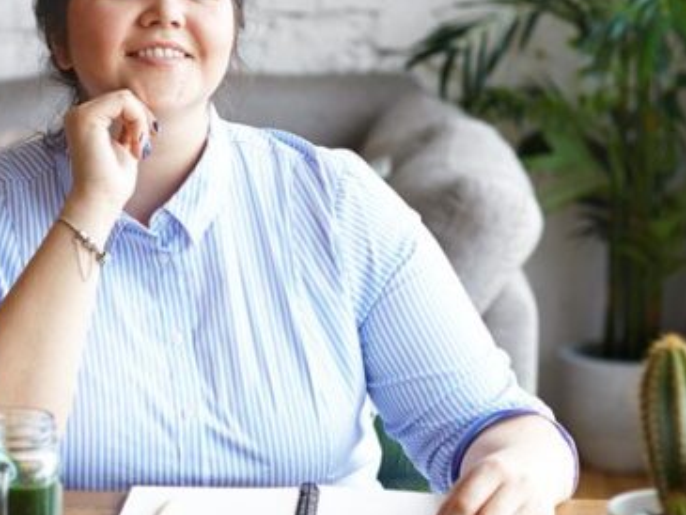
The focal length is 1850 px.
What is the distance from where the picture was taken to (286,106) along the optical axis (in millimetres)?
4074

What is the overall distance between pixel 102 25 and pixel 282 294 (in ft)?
1.02

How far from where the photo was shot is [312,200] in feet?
5.99

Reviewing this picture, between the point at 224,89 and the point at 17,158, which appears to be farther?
the point at 224,89

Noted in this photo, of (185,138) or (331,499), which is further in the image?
(185,138)

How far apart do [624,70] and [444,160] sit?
0.78 m

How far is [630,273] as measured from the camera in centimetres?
404

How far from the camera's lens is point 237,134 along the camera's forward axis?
6.22 ft

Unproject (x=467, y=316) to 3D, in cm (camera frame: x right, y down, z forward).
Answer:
(12, 6, 182)

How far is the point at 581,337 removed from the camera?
440cm

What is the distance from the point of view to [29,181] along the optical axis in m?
1.81

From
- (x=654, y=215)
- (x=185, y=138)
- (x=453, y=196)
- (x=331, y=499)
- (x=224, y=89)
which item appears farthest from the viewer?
(x=654, y=215)

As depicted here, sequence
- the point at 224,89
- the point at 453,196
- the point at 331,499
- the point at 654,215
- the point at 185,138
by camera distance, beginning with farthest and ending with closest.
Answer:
the point at 654,215 → the point at 453,196 → the point at 224,89 → the point at 185,138 → the point at 331,499

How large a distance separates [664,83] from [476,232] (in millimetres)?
1274

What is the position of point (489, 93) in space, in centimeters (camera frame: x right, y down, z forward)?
(32, -36, 402)

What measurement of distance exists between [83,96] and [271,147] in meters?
0.20

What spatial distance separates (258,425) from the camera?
5.69 feet

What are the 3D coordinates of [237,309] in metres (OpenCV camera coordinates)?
(-0.10, 0.05, 1.76)

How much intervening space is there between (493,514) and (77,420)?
45cm

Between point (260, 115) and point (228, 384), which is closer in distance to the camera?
point (228, 384)

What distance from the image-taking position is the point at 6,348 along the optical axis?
1.62 meters

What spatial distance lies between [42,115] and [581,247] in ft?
4.24

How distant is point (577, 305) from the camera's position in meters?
4.39
